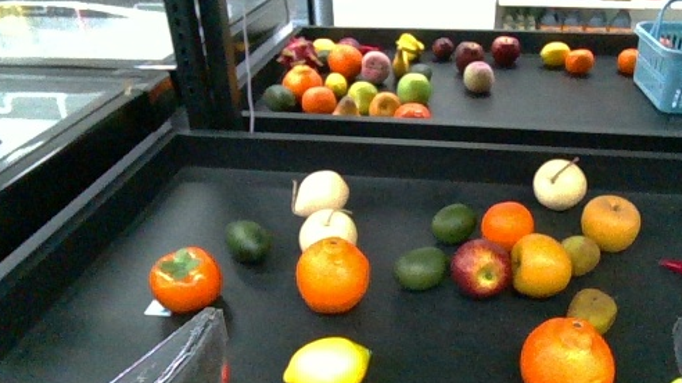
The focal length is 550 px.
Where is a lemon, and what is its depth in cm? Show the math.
Location: (327, 367)
Edges: (284, 376), (370, 358)
Apparent span = sqrt((370 - 284)^2 + (376 - 358)^2) = 88 px
Real span ≈ 9.7 cm
Depth = focal length * real span / apparent span = 550 * 9.7 / 88 = 60.6 cm
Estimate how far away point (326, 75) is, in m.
1.592
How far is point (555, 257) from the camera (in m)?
0.739
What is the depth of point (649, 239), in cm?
88.3
